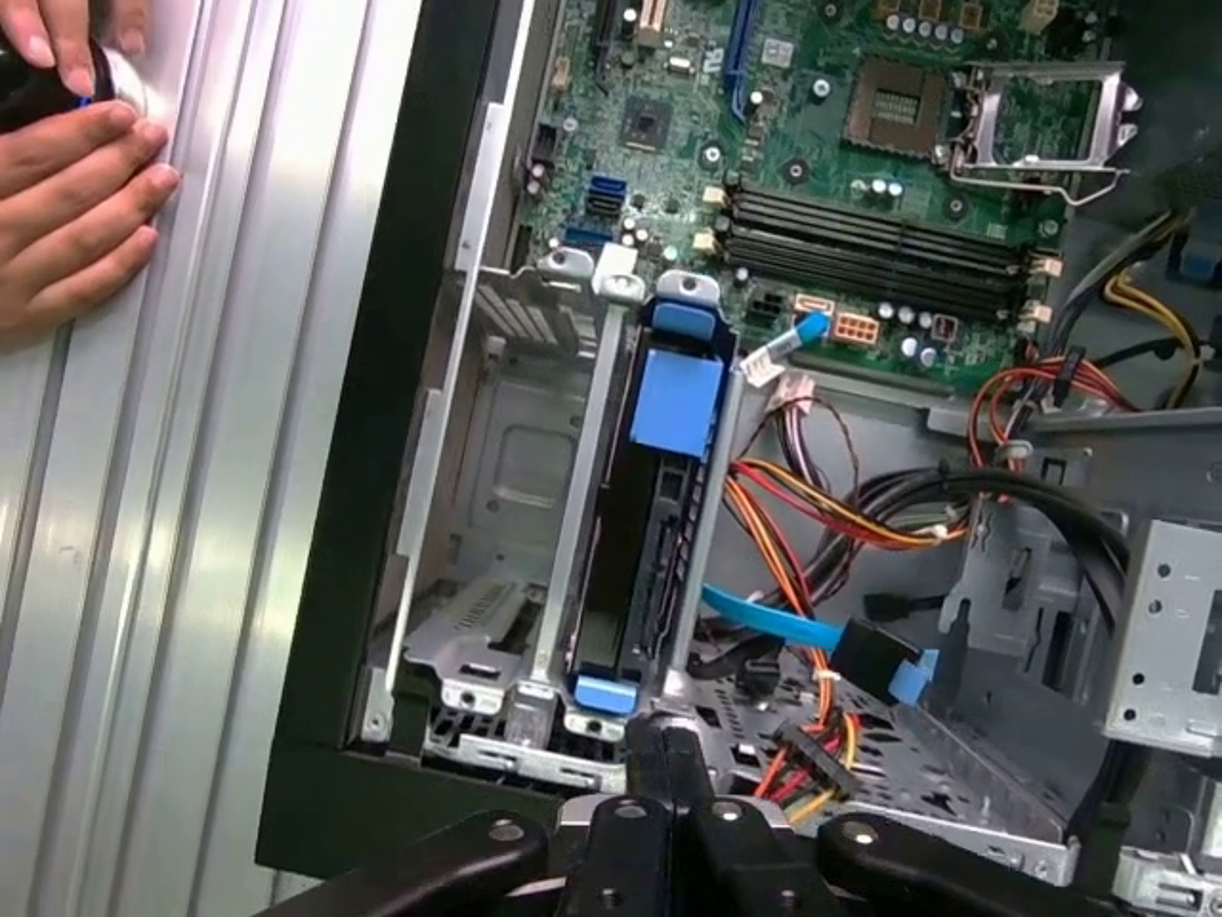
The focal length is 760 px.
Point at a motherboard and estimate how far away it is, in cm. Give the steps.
Position in the image: (760, 144)
Edge pixels: (543, 110), (1068, 204)
Size in pixels = √((1068 − 543)² + (204 − 110)²) = 533 px
Real size ≈ 24.1 cm
Distance from the camera = focal length × real size / size in pixels = 760 × 24.1 / 533 = 34.4 cm
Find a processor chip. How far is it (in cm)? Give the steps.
Position in the image: (898, 96)
Edge pixels: (852, 98), (940, 116)
Size in pixels = √((940 − 852)² + (116 − 98)²) = 90 px
Real size ≈ 4.1 cm
Distance from the camera = focal length × real size / size in pixels = 760 × 4.1 / 90 = 34.6 cm
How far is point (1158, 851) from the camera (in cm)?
21.6
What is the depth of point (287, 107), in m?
0.364
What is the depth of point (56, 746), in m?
0.374
